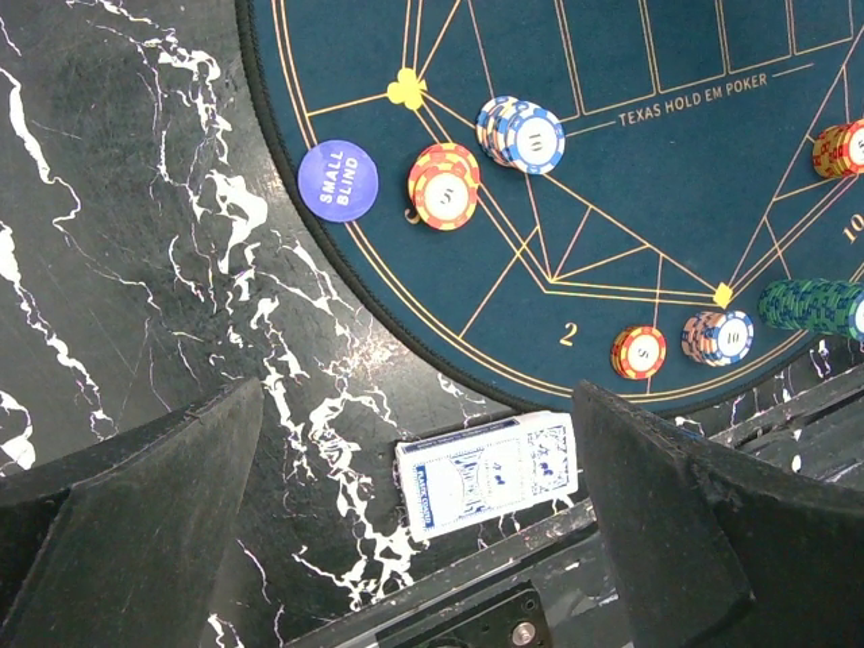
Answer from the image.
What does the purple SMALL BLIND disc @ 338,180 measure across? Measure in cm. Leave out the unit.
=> 4.8
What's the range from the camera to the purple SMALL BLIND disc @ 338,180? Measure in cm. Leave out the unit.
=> 31.5
